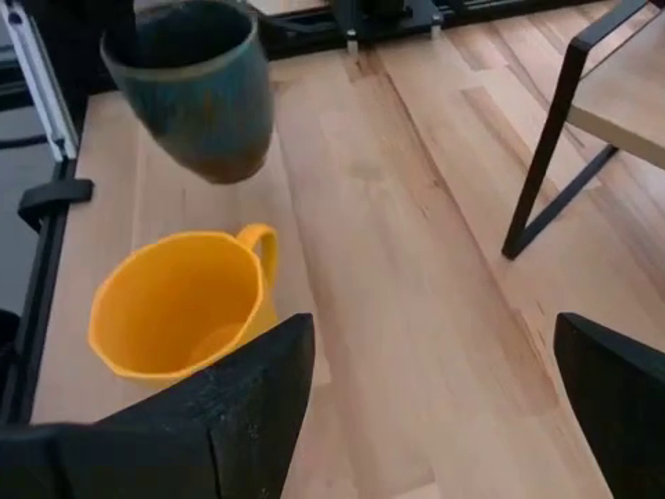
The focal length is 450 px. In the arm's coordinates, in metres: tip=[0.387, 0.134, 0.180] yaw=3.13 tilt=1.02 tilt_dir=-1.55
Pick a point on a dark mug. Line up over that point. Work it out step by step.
Dark mug: pixel (196, 83)
Where the gripper would land: (432, 487)
Gap right in the picture ≈ -0.138 m
Gap up in the picture ≈ 0.195 m
Picture right, in the arm's axes = (cos(yaw), sin(yaw)) = (cos(3.13), sin(3.13)) = (-1.000, 0.012)
Picture up, in the arm's axes = (-sin(yaw), cos(yaw)) = (-0.012, -1.000)
Move = gap right * picture right + gap up * picture up = -0.138 * (-1.000, 0.012) + 0.195 * (-0.012, -1.000) = (0.136, -0.197) m
Target = tip + move = (0.387, 0.134) + (0.136, -0.197) = (0.523, -0.063) m
Length of the move = sqrt(0.136^2 + (-0.197)^2) = 0.239 m
Lined up to begin with (within 0.02 m)? 0.239 >= 0.02, so no
